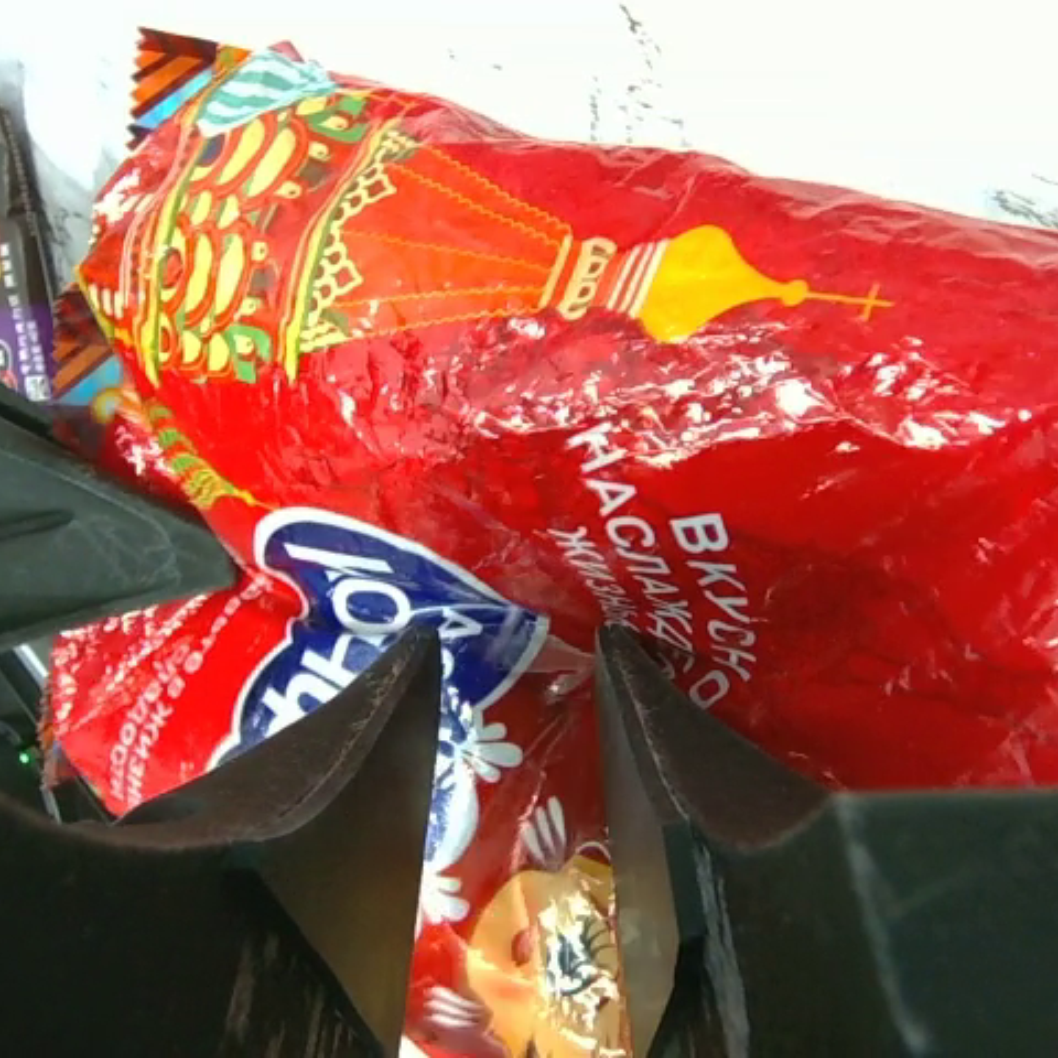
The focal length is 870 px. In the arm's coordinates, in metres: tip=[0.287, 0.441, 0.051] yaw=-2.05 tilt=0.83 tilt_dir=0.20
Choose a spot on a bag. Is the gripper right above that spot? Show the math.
Bag: at (765, 395)
Spot straight below the gripper: (523, 644)
Gap right in the picture: about 0.049 m
Gap up in the picture: about 0.047 m
Picture right, in the arm's axes = (cos(yaw), sin(yaw)) = (cos(-2.05), sin(-2.05)) = (-0.461, -0.887)
Picture up, in the arm's axes = (-sin(yaw), cos(yaw)) = (0.887, -0.461)
Move = gap right * picture right + gap up * picture up = 0.049 * (-0.461, -0.887) + 0.047 * (0.887, -0.461) = (0.019, -0.065) m
Target = tip + move = (0.287, 0.441) + (0.019, -0.065) = (0.306, 0.376) m
Length of the move = sqrt(0.019^2 + (-0.065)^2) = 0.068 m
Lined up (within 0.02 m)? 0.068 >= 0.02, so no
